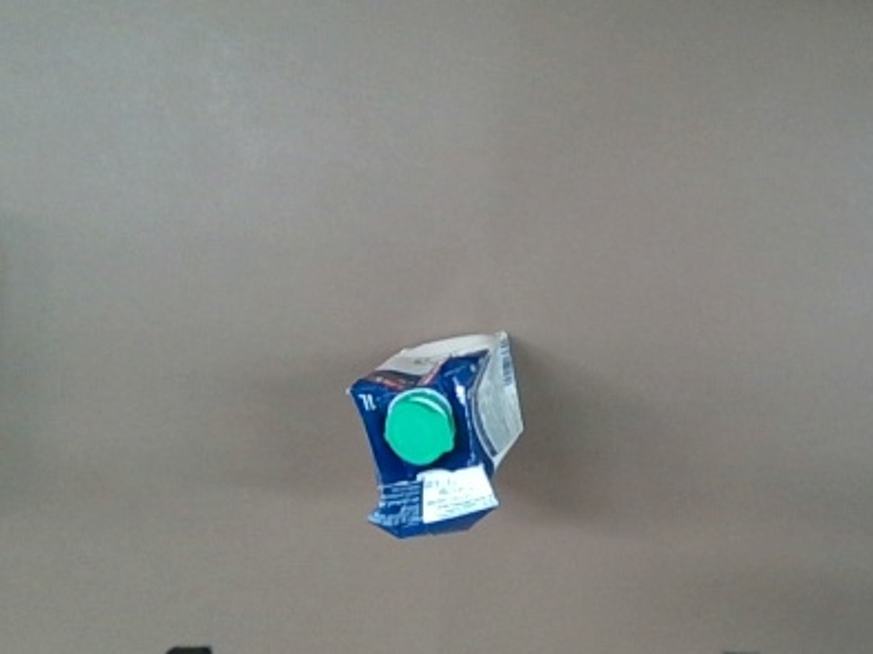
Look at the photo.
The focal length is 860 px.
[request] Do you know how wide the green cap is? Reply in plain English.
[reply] 33mm
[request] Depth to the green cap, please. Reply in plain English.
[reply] About 409mm from the camera.
